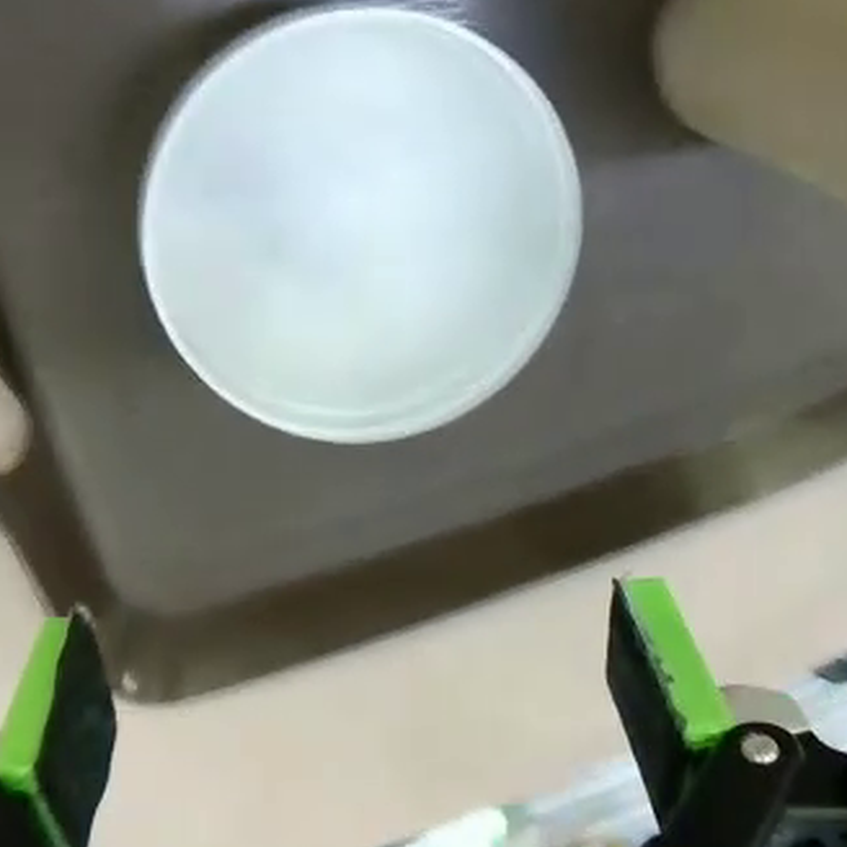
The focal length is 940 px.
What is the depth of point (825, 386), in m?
0.378
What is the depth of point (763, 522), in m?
0.406
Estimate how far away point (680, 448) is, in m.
0.362
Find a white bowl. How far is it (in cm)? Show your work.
Position in the image: (357, 218)
Edge pixels: (140, 224), (579, 224)
Size in the image = 579 − 140 = 439 px
Real size ≈ 11.8 cm
Depth = focal length × real size / size in the image = 940 × 11.8 / 439 = 25.3 cm
